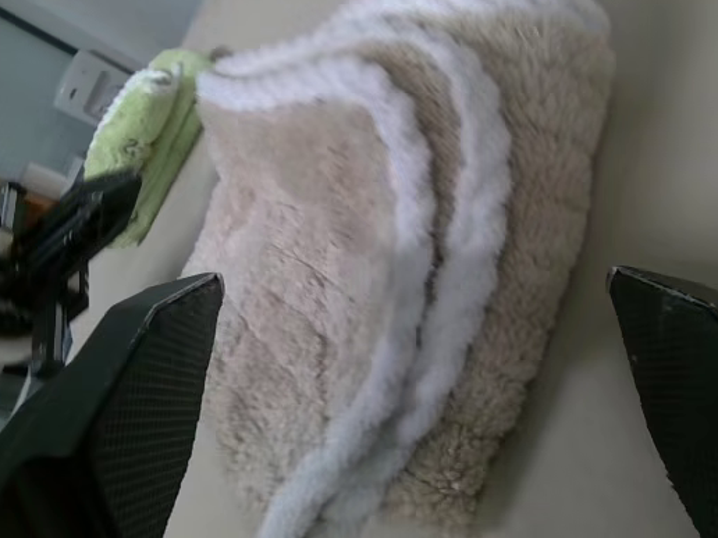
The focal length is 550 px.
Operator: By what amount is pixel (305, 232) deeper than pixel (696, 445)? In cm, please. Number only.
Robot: 7.1
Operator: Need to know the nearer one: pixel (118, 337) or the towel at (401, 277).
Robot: pixel (118, 337)
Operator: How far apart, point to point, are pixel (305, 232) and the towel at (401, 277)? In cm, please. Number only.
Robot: 4.7
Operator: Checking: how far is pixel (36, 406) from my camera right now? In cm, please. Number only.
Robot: 6.0
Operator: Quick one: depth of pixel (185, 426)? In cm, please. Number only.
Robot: 8.5
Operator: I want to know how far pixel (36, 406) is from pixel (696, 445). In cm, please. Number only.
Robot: 8.1
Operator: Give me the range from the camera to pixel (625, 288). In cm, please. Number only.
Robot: 8.8
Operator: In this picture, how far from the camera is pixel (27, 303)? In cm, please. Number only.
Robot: 26.3
